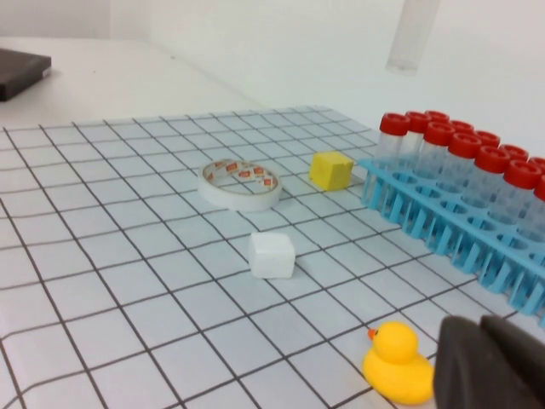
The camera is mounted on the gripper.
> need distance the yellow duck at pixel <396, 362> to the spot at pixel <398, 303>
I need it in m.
0.103 m
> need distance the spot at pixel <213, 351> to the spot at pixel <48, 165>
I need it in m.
0.317 m
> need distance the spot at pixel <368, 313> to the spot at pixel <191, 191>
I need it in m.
0.239 m
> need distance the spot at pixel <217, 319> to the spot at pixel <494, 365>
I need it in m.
0.301 m
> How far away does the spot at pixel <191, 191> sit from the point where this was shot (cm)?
55.2 cm
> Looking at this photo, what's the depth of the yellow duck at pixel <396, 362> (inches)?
12.8 in
